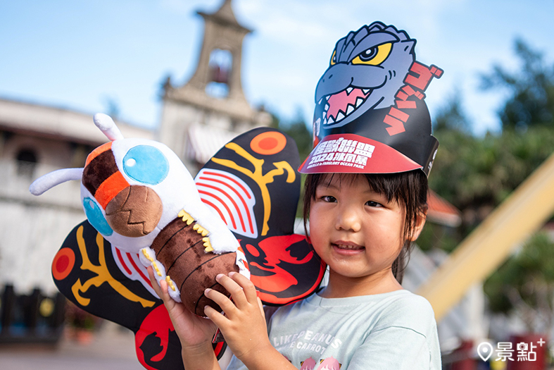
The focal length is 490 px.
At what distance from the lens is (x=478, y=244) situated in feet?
8.65

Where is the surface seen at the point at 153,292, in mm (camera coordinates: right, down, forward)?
(-263, 229, 1043)

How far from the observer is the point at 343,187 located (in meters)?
0.96

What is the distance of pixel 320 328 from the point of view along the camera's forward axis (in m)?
1.00

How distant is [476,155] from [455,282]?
1123cm

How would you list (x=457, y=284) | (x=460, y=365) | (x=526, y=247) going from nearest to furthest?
(x=457, y=284)
(x=460, y=365)
(x=526, y=247)

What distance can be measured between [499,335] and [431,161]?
542 inches

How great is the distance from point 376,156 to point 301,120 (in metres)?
22.2

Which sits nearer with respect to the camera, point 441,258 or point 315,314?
point 315,314

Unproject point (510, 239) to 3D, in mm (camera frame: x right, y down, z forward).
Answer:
(1246, 293, 2620)

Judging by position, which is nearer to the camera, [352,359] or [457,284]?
[352,359]

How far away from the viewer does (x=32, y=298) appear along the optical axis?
6.21 metres

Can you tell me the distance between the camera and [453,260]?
271cm

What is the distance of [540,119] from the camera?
62.3 feet

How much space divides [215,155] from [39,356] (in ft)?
19.5

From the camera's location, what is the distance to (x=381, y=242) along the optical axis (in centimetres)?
94

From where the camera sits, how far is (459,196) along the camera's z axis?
1353 centimetres

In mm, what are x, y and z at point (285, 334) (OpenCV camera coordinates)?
(18, 321, 1056)

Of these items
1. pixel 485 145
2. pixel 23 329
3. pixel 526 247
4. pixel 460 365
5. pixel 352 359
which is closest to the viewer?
pixel 352 359

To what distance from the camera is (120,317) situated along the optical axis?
106 centimetres

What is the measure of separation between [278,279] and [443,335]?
3314mm

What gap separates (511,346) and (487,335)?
1178cm

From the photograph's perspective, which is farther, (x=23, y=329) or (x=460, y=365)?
(x=23, y=329)
